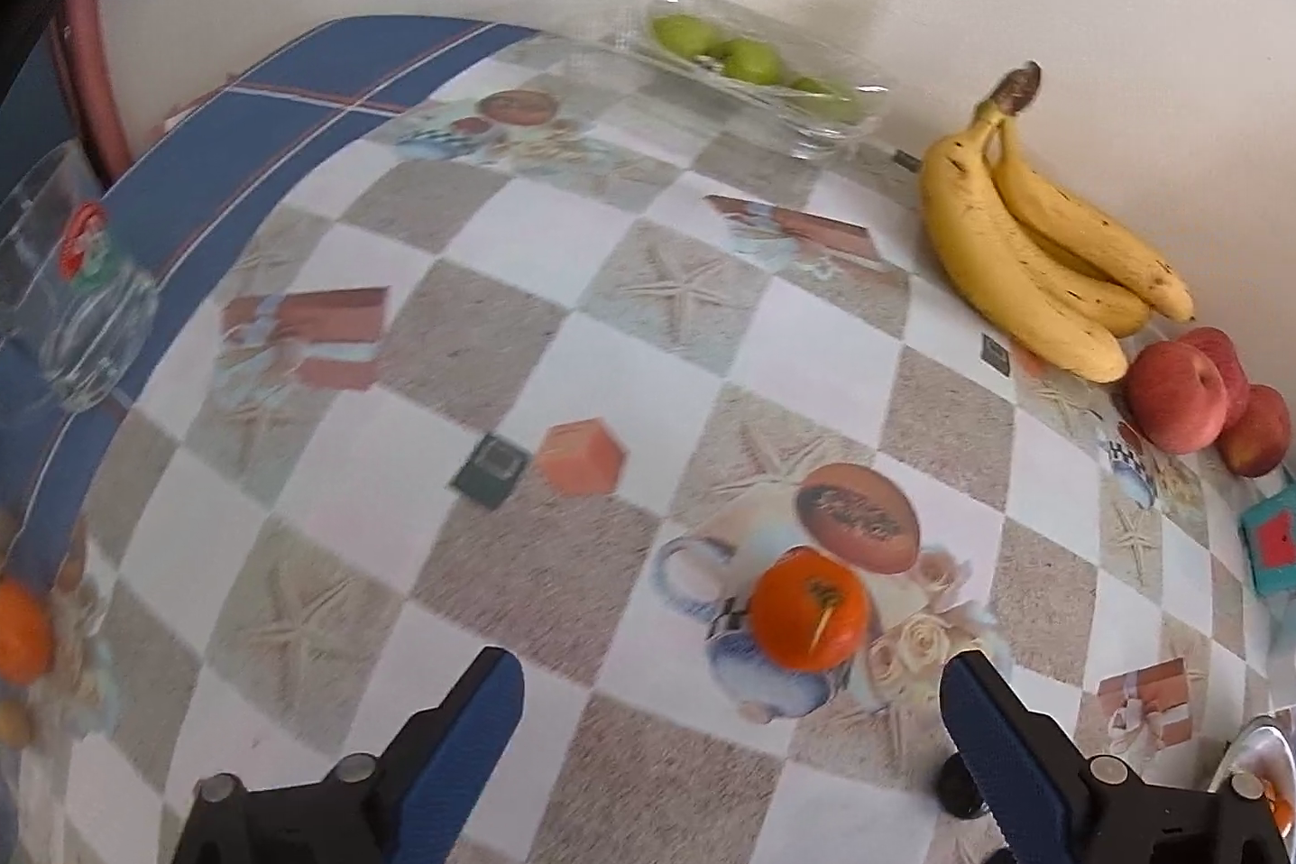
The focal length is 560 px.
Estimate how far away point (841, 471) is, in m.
0.208
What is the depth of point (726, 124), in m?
0.285
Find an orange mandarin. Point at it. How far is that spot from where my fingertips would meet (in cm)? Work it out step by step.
Where the fingertips would meet: at (727, 639), depth ≈ 13.1 cm
Orange mandarin: at (810, 610), depth ≈ 15.4 cm
Ahead = object depth - fingertip depth = 15.4 - 13.1 = 2.3 cm
Right of the fingertips ≈ 2.3 cm
Down from the fingertips ≈ -0.2 cm
Straight-line distance = √(ahead² + right² + down²) = √(2.3² + 2.3² + (-0.2)²) = 3.3 cm
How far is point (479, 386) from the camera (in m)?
0.183
